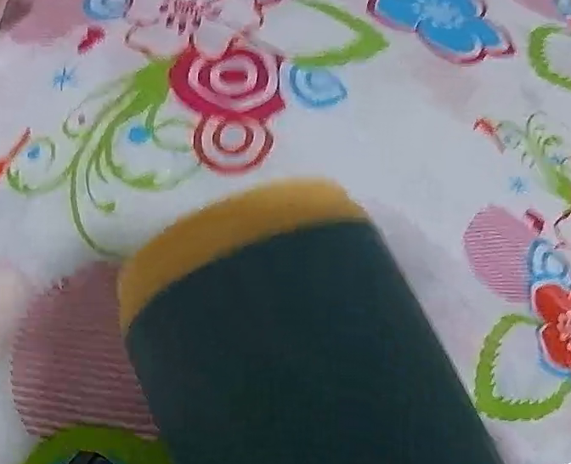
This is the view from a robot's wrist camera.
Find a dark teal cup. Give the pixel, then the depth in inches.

[325, 444], 3.3 inches

